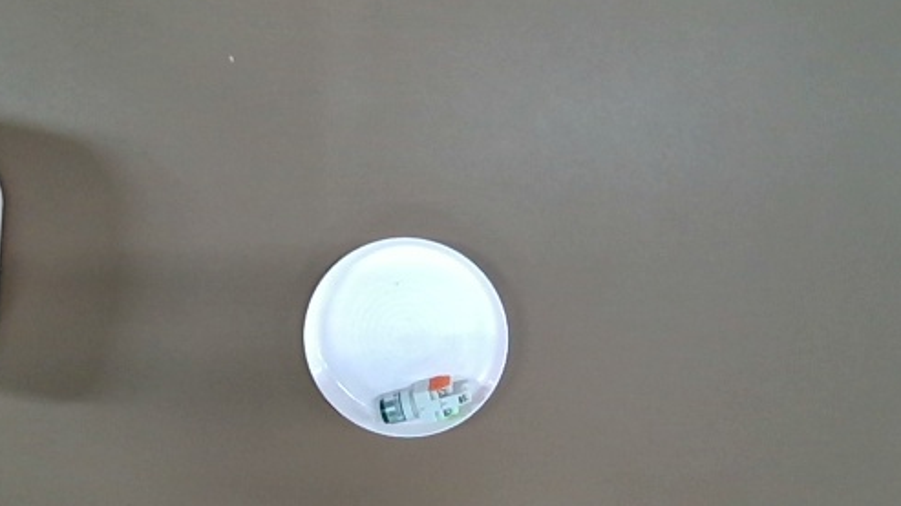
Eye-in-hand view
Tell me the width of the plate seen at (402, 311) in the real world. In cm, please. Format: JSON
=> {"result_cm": 18.4}
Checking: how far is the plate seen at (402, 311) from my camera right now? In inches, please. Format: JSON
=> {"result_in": 25.6}
